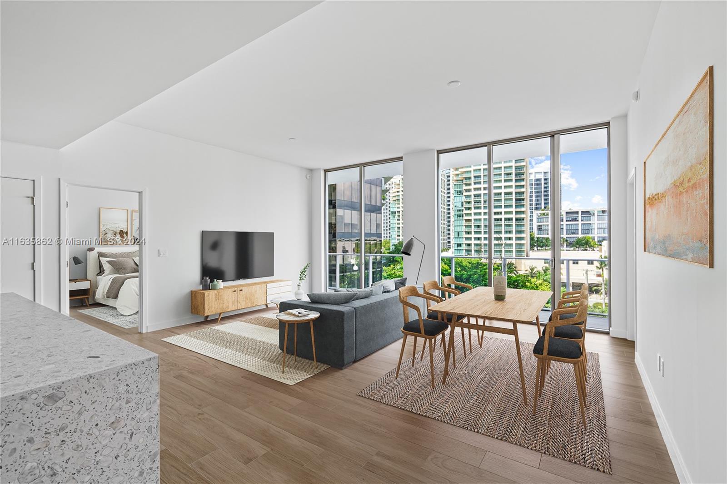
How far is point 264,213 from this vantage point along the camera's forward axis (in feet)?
21.8

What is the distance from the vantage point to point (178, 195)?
5246 millimetres

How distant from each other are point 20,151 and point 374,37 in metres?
4.02

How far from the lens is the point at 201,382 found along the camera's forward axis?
10.5 ft

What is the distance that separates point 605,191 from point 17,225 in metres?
7.10

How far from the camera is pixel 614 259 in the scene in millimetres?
4531

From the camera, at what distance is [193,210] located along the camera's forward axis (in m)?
5.45

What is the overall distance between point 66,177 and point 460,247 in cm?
550

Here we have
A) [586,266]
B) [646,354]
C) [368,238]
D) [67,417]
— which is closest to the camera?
[67,417]

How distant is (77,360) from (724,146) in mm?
2109

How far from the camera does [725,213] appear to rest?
133 cm

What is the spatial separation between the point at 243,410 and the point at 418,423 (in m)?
1.31

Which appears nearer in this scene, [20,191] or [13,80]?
[13,80]

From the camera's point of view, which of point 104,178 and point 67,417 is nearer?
point 67,417

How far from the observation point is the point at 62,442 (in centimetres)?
56

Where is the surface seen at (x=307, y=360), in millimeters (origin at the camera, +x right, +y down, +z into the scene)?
(-595, 1264, 3758)

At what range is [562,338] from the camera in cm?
289

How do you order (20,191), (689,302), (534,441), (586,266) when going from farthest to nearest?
(586,266) → (20,191) → (534,441) → (689,302)

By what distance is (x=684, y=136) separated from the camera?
1.77m

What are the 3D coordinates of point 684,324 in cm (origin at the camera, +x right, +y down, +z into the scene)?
(170, 44, 186)

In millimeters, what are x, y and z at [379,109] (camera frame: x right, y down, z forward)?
(184, -1561, 4133)

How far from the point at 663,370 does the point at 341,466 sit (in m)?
2.22

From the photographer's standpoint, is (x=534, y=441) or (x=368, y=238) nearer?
(x=534, y=441)
